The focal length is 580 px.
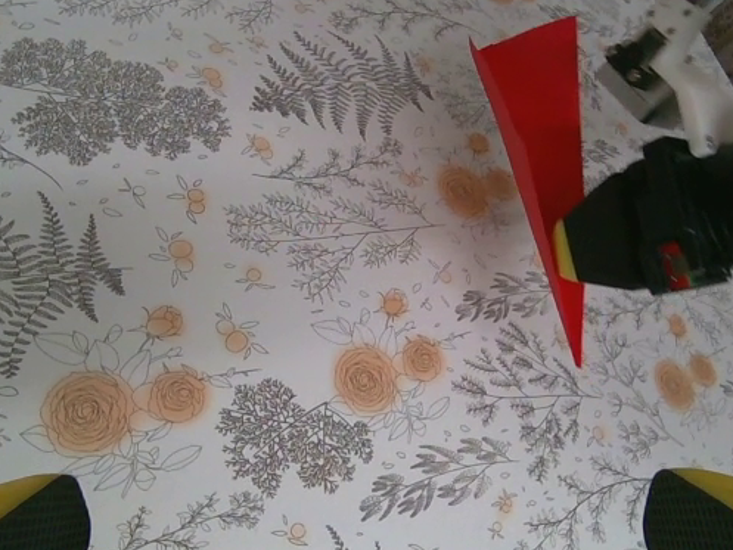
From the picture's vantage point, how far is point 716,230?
0.252 m

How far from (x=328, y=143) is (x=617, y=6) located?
1.556ft

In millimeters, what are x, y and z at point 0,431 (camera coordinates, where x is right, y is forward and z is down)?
(-162, 247, 69)

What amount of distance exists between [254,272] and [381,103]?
0.597ft

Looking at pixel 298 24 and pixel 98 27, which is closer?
pixel 98 27

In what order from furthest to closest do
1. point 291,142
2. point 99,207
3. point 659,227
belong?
point 291,142
point 99,207
point 659,227

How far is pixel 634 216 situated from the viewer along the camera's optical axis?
0.931 feet

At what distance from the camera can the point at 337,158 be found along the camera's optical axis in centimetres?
39.6

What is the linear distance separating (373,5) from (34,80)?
27.8cm

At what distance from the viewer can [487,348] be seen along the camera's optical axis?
0.381 m

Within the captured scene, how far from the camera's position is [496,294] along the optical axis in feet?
1.328

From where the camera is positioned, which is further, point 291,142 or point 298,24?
point 298,24

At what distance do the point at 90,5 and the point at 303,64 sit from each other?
143mm

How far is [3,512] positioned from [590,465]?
0.371 m

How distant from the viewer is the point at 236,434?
0.951 feet

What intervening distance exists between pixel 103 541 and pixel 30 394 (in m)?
0.075

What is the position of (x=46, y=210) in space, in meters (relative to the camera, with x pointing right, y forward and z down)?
(-0.168, 0.297, -0.034)

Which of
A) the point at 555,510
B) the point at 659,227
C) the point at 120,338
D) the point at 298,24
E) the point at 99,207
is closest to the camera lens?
the point at 659,227

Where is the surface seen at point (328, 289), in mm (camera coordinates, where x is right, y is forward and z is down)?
(-23, 349, 9)

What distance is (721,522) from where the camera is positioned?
75 mm

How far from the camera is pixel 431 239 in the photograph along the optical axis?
1.315 feet

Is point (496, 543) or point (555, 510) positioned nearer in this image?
point (496, 543)

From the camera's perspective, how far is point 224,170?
35.4 cm
